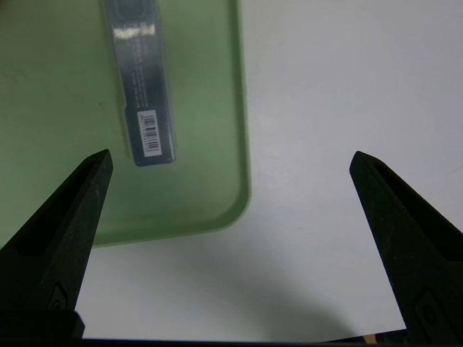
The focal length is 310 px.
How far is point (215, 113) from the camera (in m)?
0.25
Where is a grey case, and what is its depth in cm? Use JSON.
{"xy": [143, 96], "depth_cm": 22.4}
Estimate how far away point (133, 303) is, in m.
0.30
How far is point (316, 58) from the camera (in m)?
0.24
